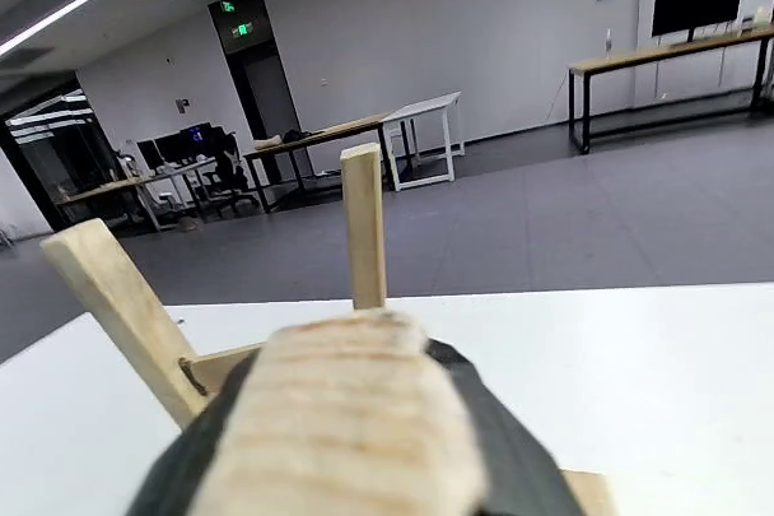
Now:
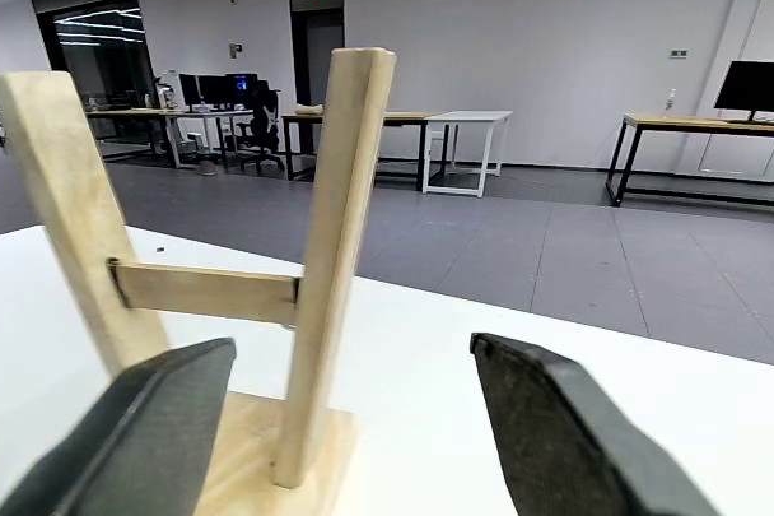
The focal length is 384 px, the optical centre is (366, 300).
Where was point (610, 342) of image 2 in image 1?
[609, 297]
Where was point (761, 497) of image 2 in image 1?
out of view
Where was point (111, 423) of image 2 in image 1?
on the gripper
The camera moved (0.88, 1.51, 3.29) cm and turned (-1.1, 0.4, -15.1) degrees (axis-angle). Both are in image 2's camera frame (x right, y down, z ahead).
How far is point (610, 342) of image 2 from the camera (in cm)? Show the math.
Same point in image 1: (609, 297)
Lens distortion: small
Without the rotation = (609, 297) rotated by (1.1, -0.4, 15.1) degrees = (598, 352)
Shift in x = 598 − 610 = -12 px
Pixels from centre = 598 − 366 = 232 px
Depth = (focal length × move right − pixels from centre × move ahead) ÷ shift = (384 × 0.88 − 232 × 3.29) ÷ (-12) = (337.92 − 763.28) ÷ (-12) = -425.36 ÷ (-12) = 35.4 cm
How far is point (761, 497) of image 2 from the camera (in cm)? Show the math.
Same point in image 1: out of view, so can't triangulate
Estimated depth ≈ 23.1 cm
